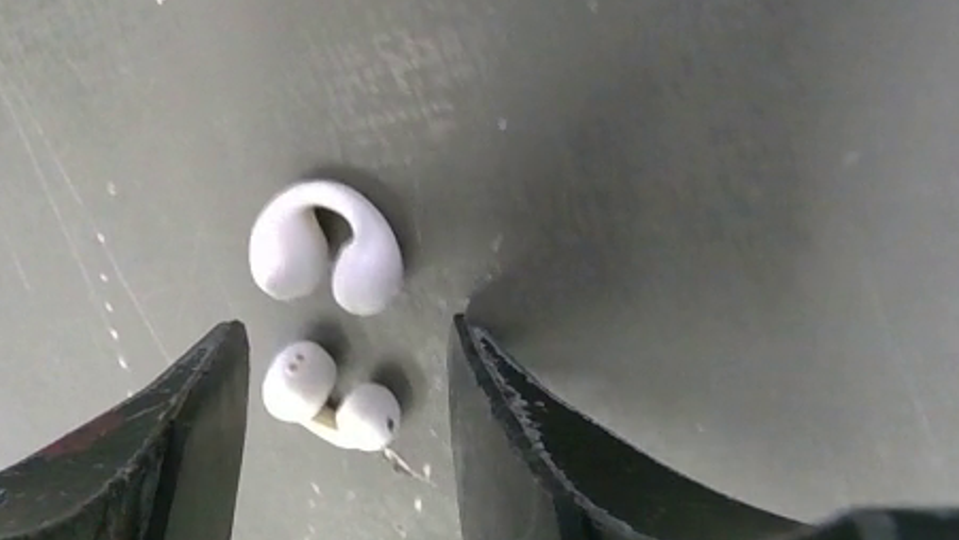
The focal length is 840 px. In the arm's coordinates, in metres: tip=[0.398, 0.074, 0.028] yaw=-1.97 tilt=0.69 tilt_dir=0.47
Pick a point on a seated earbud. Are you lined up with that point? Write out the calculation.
Seated earbud: pixel (300, 377)
Going straight down, the gripper lands at: (385, 307)
Offset right in the image: about -0.013 m
Offset up in the image: about -0.015 m
Image right, in the arm's axes = (cos(yaw), sin(yaw)) = (cos(-1.97), sin(-1.97)) = (-0.389, -0.921)
Image up, in the arm's axes = (-sin(yaw), cos(yaw)) = (0.921, -0.389)
Move = offset right * image right + offset up * image up = -0.013 * (-0.389, -0.921) + (-0.015) * (0.921, -0.389) = (-0.009, 0.018) m
Goal = tip + move = (0.398, 0.074) + (-0.009, 0.018) = (0.389, 0.092) m
Distance to move = sqrt((-0.009)^2 + 0.018^2) = 0.02012 m
Lined up (within 0.02 m)? 0.02012 >= 0.02, so no
